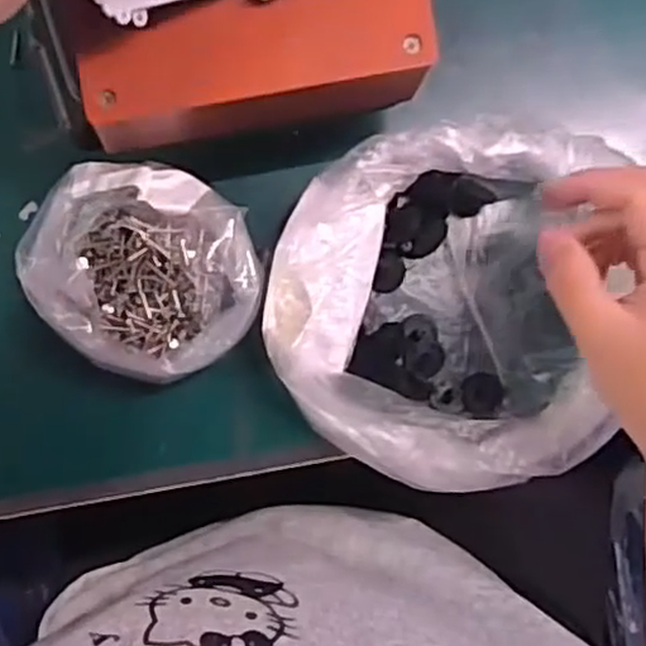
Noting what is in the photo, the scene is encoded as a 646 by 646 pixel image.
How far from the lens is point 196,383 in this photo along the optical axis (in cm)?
40.1

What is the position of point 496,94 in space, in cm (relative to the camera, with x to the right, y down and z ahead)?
(9.0, -12.0, 45.3)

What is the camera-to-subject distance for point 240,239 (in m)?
0.382

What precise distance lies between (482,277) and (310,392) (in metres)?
0.108

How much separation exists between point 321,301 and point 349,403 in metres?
0.051

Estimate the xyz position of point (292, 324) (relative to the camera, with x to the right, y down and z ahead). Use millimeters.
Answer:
(-15, 2, 376)

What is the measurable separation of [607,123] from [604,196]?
0.112m

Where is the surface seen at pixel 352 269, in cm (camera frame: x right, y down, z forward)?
(1.2, -2.4, 38.1)

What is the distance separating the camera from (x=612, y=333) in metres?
0.338

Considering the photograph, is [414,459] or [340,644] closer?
[340,644]

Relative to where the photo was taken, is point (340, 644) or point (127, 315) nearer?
point (340, 644)

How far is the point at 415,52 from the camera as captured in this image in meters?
0.355

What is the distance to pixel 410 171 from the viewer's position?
15.36 inches

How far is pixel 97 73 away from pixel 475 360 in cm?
22.6

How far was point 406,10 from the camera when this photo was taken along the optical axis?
35.4cm

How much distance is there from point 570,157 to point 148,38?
0.201 m

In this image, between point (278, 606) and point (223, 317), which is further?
point (223, 317)

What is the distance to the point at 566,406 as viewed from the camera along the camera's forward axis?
40.2cm

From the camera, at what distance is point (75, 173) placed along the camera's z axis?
380 millimetres

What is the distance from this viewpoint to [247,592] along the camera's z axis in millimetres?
314
